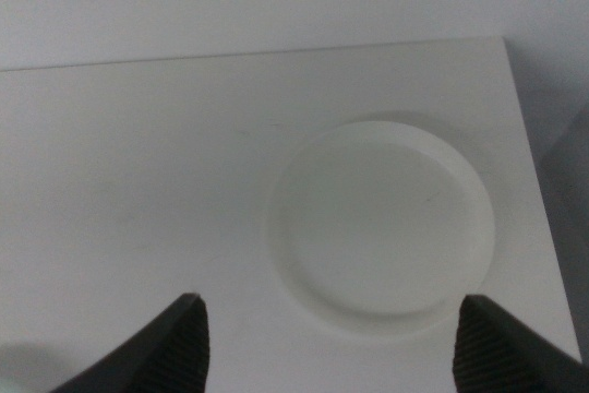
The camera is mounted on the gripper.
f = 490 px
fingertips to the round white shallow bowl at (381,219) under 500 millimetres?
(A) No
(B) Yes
(B)
